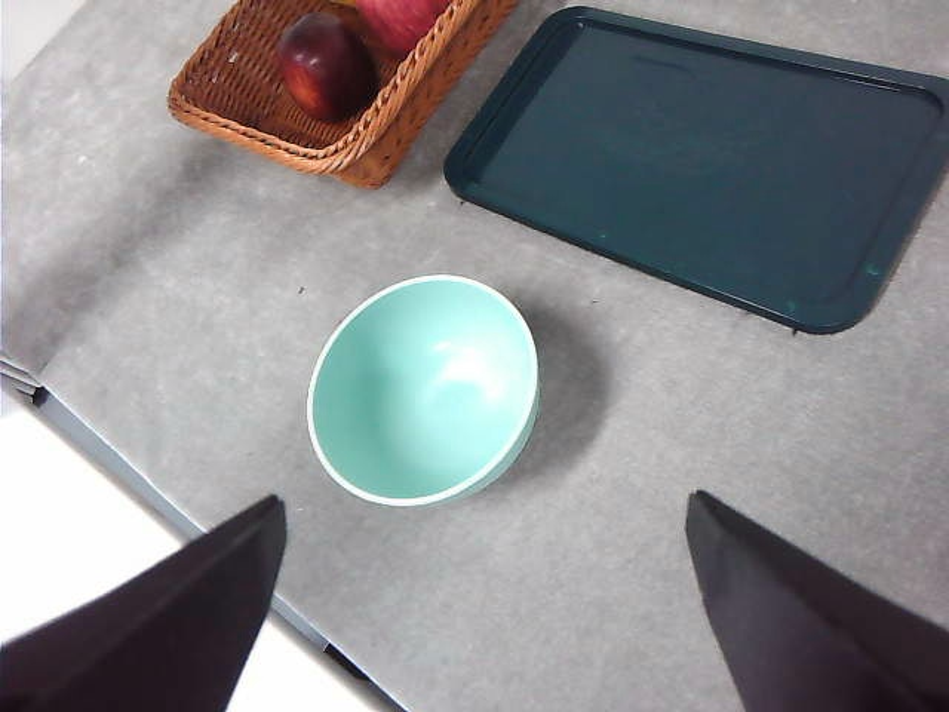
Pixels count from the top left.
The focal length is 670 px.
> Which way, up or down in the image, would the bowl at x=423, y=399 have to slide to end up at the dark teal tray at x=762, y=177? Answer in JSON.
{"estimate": "up"}
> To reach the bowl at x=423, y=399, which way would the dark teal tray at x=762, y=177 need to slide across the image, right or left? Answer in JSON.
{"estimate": "left"}
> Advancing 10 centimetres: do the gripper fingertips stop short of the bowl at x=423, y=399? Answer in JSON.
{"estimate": true}
